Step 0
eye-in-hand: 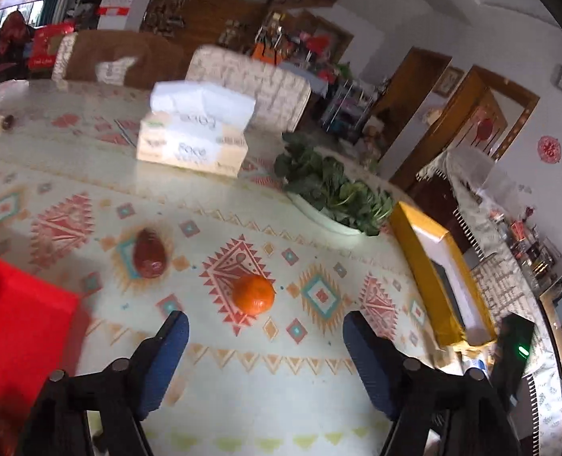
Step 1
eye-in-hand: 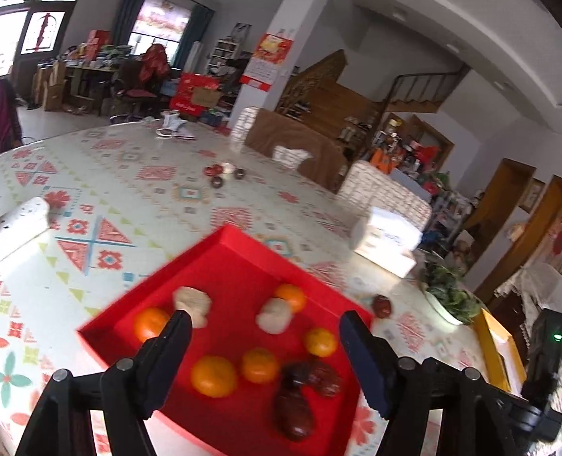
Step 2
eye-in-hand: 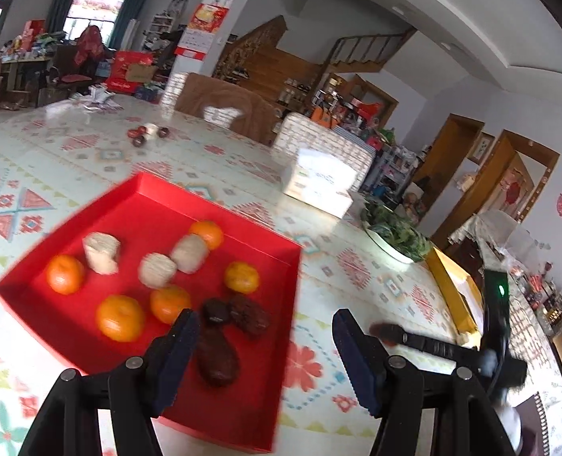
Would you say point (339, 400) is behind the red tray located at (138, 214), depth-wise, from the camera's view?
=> No
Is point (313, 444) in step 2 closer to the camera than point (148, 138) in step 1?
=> Yes
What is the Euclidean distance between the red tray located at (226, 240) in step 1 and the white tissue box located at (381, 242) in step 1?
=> Approximately 313 mm
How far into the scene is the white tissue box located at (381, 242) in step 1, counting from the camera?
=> Approximately 473 mm
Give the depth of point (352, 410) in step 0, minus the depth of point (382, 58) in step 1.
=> -3712 mm
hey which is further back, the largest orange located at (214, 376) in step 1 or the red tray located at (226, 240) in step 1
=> The red tray
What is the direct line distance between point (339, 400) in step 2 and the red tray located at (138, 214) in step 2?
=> Approximately 304 mm
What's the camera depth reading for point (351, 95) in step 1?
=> Approximately 3940 mm
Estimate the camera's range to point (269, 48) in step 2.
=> Approximately 3667 mm
